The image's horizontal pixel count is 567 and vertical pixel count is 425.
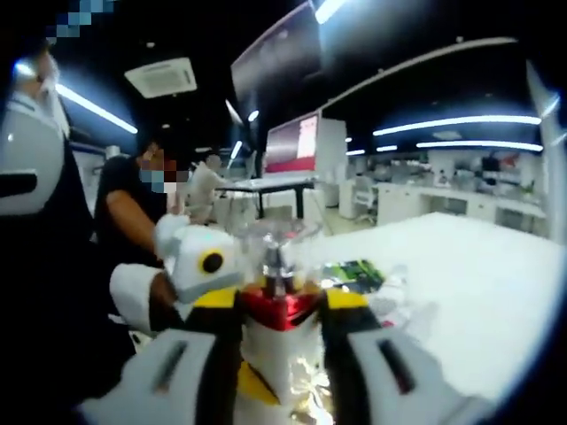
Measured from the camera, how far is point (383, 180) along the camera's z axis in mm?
4503

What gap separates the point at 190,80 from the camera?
1.932 m

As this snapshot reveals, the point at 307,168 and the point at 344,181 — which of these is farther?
the point at 344,181

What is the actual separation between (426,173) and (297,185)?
5.124 metres

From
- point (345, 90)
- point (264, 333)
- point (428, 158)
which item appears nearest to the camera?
point (264, 333)

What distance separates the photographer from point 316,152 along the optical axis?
60.1 cm

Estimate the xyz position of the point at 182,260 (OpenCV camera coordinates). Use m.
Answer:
(-0.089, 0.046, 0.147)

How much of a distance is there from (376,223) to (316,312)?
3.383 m

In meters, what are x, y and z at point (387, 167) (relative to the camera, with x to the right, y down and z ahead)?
(2.876, -1.140, 4.378)

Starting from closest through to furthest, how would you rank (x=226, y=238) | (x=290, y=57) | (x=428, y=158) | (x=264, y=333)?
(x=264, y=333)
(x=226, y=238)
(x=290, y=57)
(x=428, y=158)

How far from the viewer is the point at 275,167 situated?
31.48 inches

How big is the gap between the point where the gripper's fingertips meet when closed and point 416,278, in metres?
0.299

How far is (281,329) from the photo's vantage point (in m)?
0.081

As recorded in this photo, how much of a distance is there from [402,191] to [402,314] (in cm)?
265.4

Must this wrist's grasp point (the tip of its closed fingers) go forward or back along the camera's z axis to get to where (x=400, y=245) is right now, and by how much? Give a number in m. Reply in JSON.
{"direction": "forward", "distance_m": 0.310}

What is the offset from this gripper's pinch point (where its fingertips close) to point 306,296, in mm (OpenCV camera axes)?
(1, -11, -41)

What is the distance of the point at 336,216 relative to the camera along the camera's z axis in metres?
3.969

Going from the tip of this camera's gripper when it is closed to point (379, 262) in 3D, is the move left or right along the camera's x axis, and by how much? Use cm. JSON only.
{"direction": "right", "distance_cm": 21.0}

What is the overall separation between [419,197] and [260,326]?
2.729 meters

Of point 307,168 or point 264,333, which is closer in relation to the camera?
point 264,333

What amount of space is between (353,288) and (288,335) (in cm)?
24.3

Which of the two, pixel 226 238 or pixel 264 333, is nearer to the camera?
pixel 264 333

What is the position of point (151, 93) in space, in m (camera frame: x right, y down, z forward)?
(-2.026, -1.803, 1.904)

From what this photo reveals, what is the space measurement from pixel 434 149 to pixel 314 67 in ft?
17.008

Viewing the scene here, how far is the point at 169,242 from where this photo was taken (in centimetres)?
15.4

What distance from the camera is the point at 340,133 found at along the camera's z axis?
4.609 metres

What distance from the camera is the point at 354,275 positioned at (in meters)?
0.319
